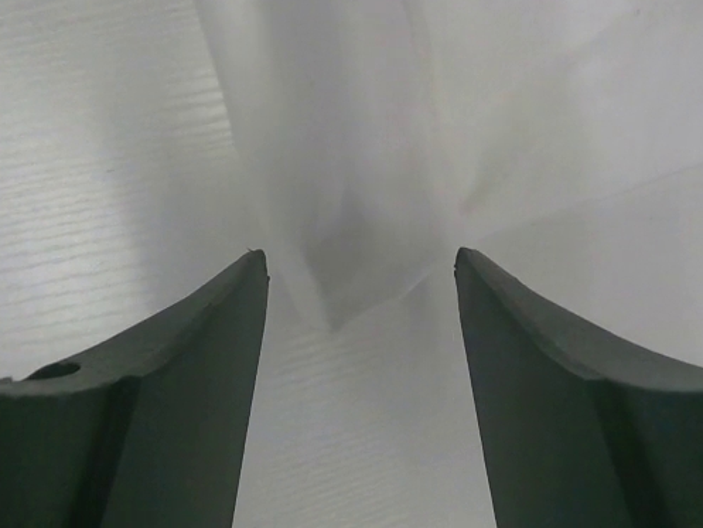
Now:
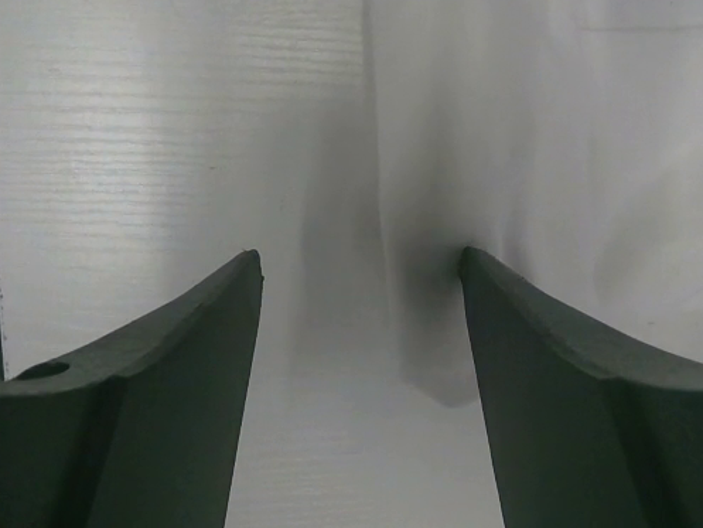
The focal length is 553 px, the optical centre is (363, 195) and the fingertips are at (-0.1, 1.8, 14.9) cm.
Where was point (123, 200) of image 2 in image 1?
[36, 217]
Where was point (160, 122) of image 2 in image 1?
[57, 140]
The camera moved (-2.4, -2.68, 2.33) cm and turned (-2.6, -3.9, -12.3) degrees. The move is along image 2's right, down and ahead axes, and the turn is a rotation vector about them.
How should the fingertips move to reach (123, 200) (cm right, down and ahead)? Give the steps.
Match in image 1: (36, 217)
Lens distortion: small
With the camera's turn undone = (36, 217) rotated by (2.6, 3.9, 12.3) degrees = (89, 128)
Shift in y = 128 - 200 = -72 px
Pixels from centre = 128 - 195 = -67 px
Depth = (focal length * move down - pixels from centre * move ahead) / shift = (553 * (-2.68) - (-67) * 2.33) / (-72) = (-1482.04 - (-156.11)) / (-72) = -1325.93 / (-72) = 18.4 cm
Right of the camera = (x - centre x) * depth / focal length = (123 - 363) * 18.4 / 553 = -8.0 cm
Down from the camera = (y - centre y) * depth / focal length = (200 - 195) * 18.4 / 553 = 0.2 cm
Offset = (right, down, depth) - fingertips = (-8.0, 0.2, 18.4) - (-0.1, 1.8, 14.9) = (-7.9, -1.6, 3.5) cm
Is that point where the fingertips would close? no
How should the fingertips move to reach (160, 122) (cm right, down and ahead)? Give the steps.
Match in image 1: (57, 140)
Lens distortion: small
With the camera's turn undone = (57, 140) rotated by (2.6, 3.9, 12.3) degrees = (123, 58)
Shift in y = 58 - 122 = -64 px
Pixels from centre = 58 - 195 = -137 px
Depth = (focal length * move down - pixels from centre * move ahead) / shift = (553 * (-2.68) - (-137) * 2.33) / (-64) = (-1482.04 - (-319.21)) / (-64) = -1162.83 / (-64) = 18.2 cm
Right of the camera = (x - centre x) * depth / focal length = (160 - 363) * 18.2 / 553 = -6.7 cm
Down from the camera = (y - centre y) * depth / focal length = (122 - 195) * 18.2 / 553 = -2.4 cm
Offset = (right, down, depth) - fingertips = (-6.7, -2.4, 18.2) - (-0.1, 1.8, 14.9) = (-6.6, -4.2, 3.3) cm
Is that point where the fingertips would close? no
